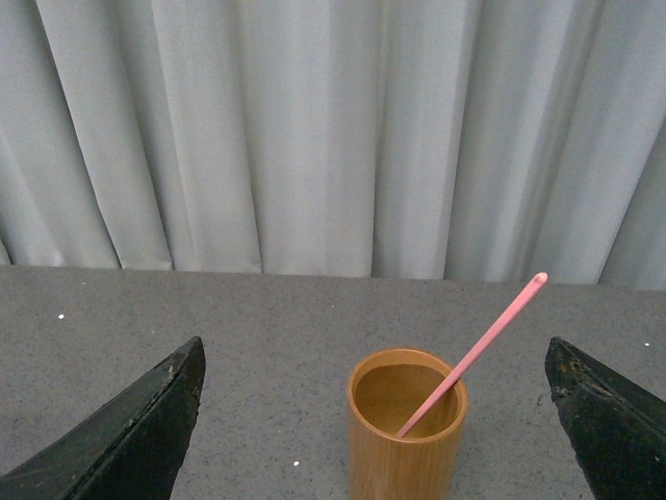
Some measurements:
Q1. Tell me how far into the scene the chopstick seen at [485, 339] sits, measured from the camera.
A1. 272 mm.

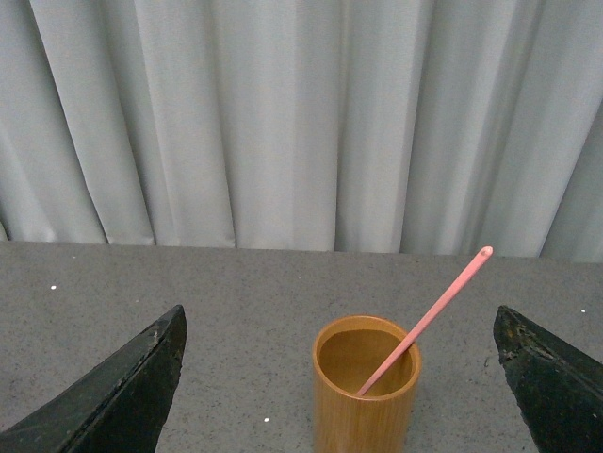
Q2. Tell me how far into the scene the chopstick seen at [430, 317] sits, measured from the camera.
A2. 275 mm.

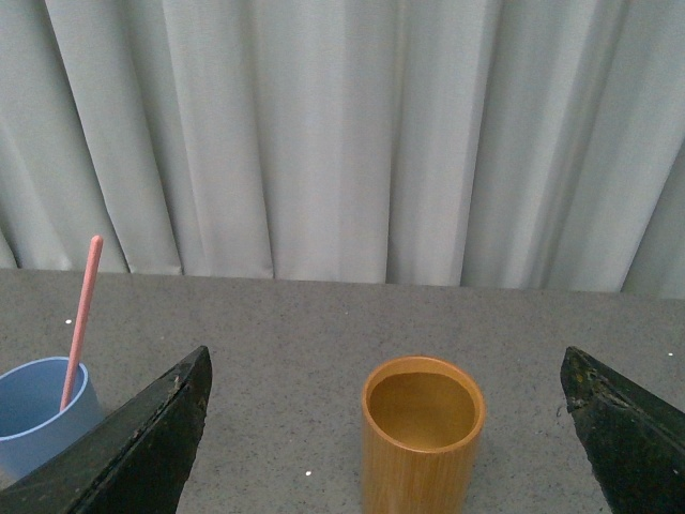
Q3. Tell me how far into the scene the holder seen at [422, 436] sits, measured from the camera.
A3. 341 mm.

